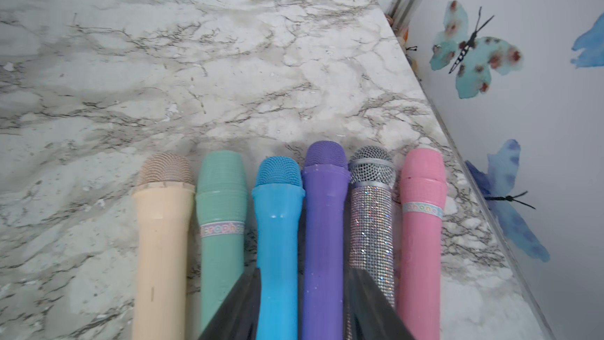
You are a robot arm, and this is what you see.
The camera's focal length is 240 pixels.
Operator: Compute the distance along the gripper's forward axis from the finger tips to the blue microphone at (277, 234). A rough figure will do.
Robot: 0.08 metres
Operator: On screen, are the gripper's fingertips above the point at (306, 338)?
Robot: Yes
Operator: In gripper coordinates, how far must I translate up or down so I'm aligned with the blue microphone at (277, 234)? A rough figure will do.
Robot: Down 0.06 metres
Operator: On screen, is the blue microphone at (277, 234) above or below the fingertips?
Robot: Above
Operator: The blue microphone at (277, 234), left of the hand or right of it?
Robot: Left
